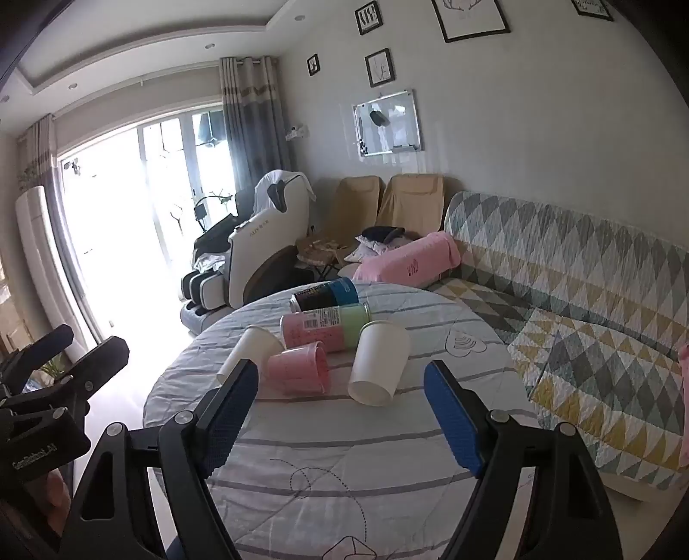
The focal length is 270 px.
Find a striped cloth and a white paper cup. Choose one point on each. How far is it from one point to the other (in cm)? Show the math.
Striped cloth: pixel (328, 477), depth ≈ 20.7 cm
White paper cup: pixel (381, 358), depth ≈ 27.9 cm
Difference across the image ≈ 11.7 cm
Depth difference = 27.9 - 20.7 = 7.2 cm
Distance = sqrt(difference across the image^2 + depth difference^2) = sqrt(11.7^2 + 7.2^2) = 13.7 cm
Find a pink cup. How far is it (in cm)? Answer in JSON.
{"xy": [297, 370], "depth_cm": 29.0}
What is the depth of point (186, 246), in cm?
241.2
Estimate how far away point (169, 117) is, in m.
1.830
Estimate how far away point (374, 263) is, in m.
1.065
